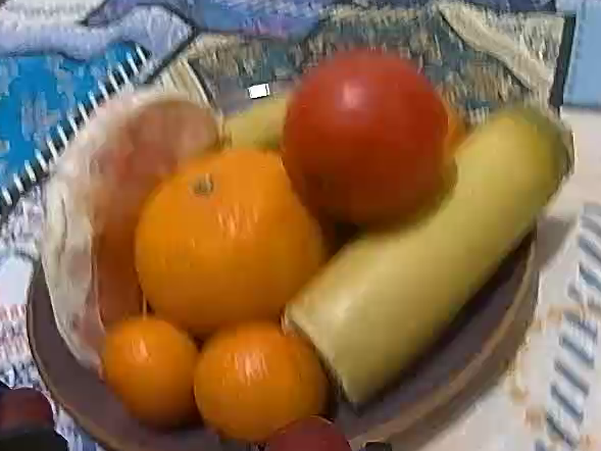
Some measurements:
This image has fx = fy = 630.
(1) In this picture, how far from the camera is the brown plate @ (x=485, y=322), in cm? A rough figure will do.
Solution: 19 cm.
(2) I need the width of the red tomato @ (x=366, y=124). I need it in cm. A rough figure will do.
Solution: 5 cm.
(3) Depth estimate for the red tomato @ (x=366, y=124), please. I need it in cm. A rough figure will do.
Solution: 16 cm.
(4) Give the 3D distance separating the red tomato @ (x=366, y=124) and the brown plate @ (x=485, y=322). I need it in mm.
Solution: 70 mm.
